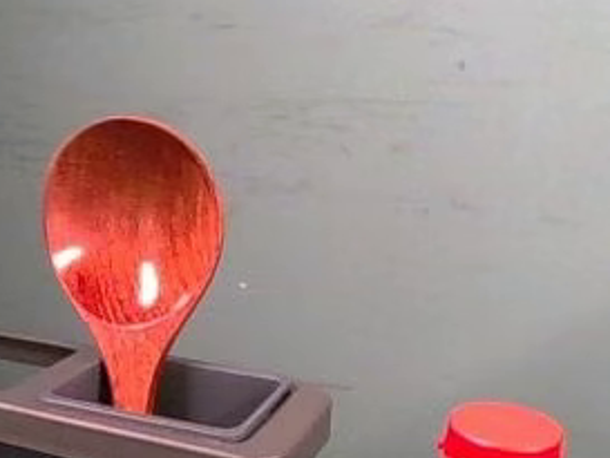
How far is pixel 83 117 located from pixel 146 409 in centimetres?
62.4

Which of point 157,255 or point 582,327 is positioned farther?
point 582,327

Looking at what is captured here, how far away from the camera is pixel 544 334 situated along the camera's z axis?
785 mm

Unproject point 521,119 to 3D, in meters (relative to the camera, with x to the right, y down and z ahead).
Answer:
(0.172, -0.087, 0.758)

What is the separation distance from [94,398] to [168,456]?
0.06 meters

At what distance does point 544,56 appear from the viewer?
74.6cm

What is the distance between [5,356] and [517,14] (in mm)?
564

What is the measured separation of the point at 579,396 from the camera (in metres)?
0.79

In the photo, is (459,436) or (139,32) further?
(139,32)

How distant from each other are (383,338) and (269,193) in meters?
0.17

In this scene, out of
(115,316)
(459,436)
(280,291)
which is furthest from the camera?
(280,291)

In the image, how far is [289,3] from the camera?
783mm

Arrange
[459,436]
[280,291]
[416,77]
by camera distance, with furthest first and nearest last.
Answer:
[280,291] → [416,77] → [459,436]

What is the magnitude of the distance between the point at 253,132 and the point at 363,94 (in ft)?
0.34

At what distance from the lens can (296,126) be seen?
2.630 feet

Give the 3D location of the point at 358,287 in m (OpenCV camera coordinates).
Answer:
(0.047, 0.054, 0.815)

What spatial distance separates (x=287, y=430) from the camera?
9.36 inches

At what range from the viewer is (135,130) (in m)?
0.27

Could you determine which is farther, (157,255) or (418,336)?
(418,336)

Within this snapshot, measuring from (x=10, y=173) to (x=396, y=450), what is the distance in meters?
0.47

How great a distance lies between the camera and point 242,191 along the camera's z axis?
82.3 cm

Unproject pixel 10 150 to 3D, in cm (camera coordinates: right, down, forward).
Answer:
(-29.8, -8.0, 87.2)

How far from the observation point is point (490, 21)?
2.461ft
